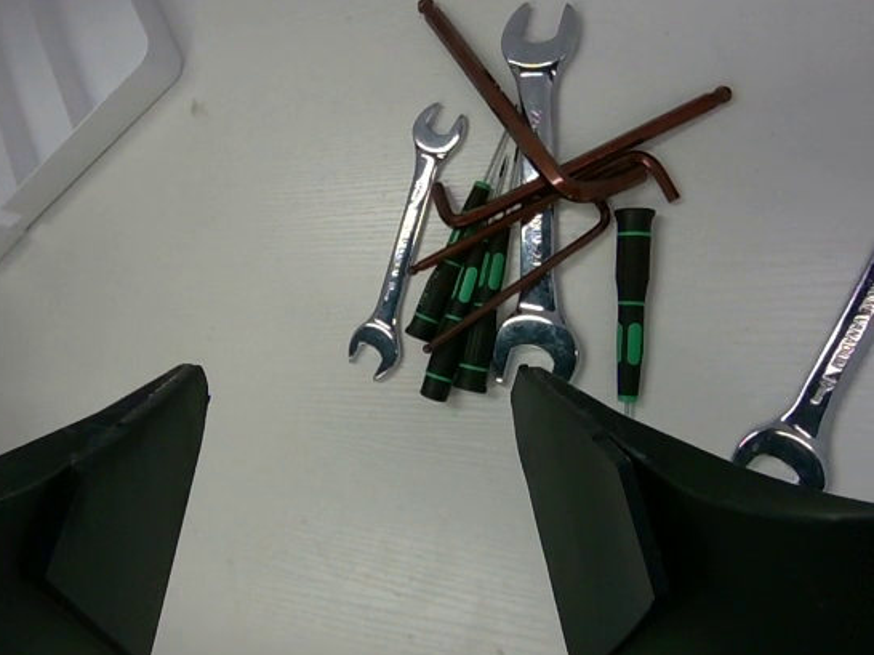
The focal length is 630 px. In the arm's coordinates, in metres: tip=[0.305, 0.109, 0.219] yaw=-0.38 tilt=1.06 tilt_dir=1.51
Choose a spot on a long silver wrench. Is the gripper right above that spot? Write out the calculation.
Long silver wrench: at (538, 325)
Where the gripper would land: (556, 371)
Offset right in the image ≈ -0.007 m
Offset up in the image ≈ 0.024 m
Image right, in the arm's axes = (cos(yaw), sin(yaw)) = (cos(-0.38), sin(-0.38)) = (0.929, -0.371)
Image up, in the arm's axes = (-sin(yaw), cos(yaw)) = (0.371, 0.929)
Move = offset right × image right + offset up × image up = -0.007 × (0.929, -0.371) + 0.024 × (0.371, 0.929) = (0.002, 0.025) m
Goal = tip + move = (0.305, 0.109) + (0.002, 0.025) = (0.307, 0.134) m
Distance to move = √(0.002² + 0.025²) = 0.025 m
Lined up (within 0.02 m)? 0.025 ≥ 0.02, so no
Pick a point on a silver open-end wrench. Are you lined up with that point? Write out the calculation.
Silver open-end wrench: at (434, 148)
Where the gripper would land: (556, 371)
Offset right in the image ≈ -0.066 m
Offset up in the image ≈ 0.133 m
Image right, in the arm's axes = (cos(yaw), sin(yaw)) = (cos(-0.38), sin(-0.38)) = (0.929, -0.371)
Image up, in the arm's axes = (-sin(yaw), cos(yaw)) = (0.371, 0.929)
Move = offset right × image right + offset up × image up = -0.066 × (0.929, -0.371) + 0.133 × (0.371, 0.929) = (-0.012, 0.148) m
Goal = tip + move = (0.305, 0.109) + (-0.012, 0.148) = (0.293, 0.257) m
Distance to move = √((-0.012)² + 0.148²) = 0.148 m
Lined up (within 0.02 m)? 0.148 ≥ 0.02, so no
